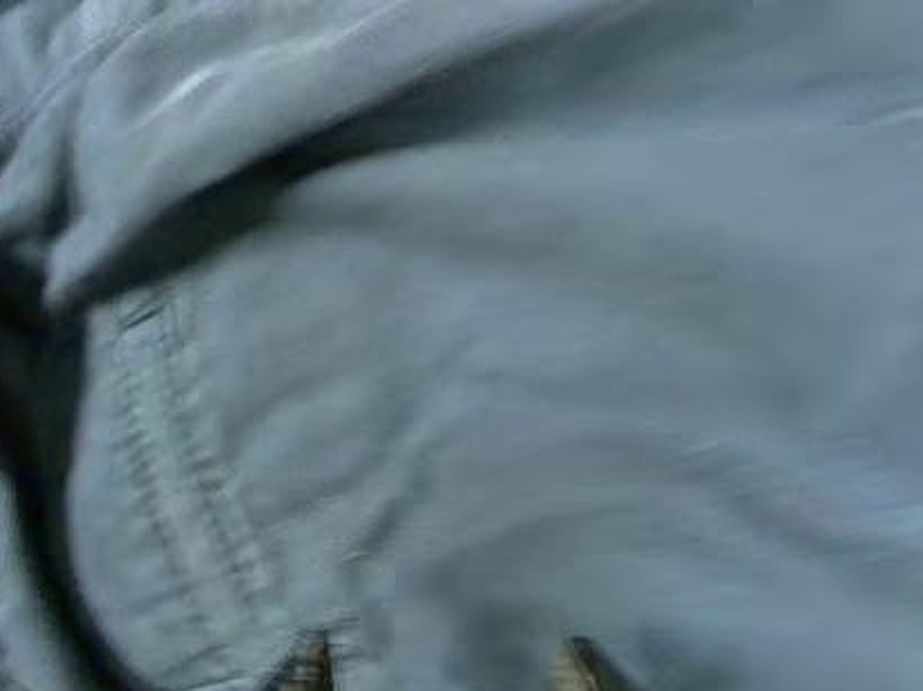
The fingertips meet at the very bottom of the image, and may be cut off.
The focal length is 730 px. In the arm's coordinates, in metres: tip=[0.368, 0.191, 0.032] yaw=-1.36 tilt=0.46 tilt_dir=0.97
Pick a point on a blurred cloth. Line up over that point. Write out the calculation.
Blurred cloth: at (646, 336)
Where the gripper would land: (539, 562)
Error right in the image ≈ 0.018 m
Error up in the image ≈ 0.043 m
Image right, in the arm's axes = (cos(yaw), sin(yaw)) = (cos(-1.36), sin(-1.36)) = (0.209, -0.978)
Image up, in the arm's axes = (-sin(yaw), cos(yaw)) = (0.978, 0.209)
Move = error right × image right + error up × image up = 0.018 × (0.209, -0.978) + 0.043 × (0.978, 0.209) = (0.046, -0.009) m
New position = tip + move = (0.368, 0.191) + (0.046, -0.009) = (0.414, 0.182) m
Length of the move = √(0.046² + (-0.009)²) = 0.047 m
Lined up before moving (within 0.02 m)? 0.047 ≥ 0.02, so no
